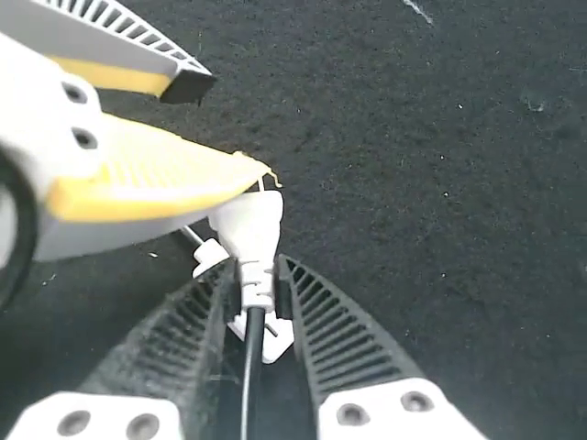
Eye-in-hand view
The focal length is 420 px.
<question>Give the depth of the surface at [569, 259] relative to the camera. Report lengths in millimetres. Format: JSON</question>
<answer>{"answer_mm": 220}</answer>
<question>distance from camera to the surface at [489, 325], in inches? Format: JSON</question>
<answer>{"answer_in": 7.8}</answer>
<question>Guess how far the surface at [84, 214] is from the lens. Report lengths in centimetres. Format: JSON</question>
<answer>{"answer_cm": 7.5}</answer>
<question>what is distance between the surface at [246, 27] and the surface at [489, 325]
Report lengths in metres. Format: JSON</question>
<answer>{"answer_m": 0.206}</answer>
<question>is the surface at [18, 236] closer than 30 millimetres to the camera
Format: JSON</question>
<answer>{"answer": false}</answer>
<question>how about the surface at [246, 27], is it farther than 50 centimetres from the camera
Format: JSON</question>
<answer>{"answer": false}</answer>
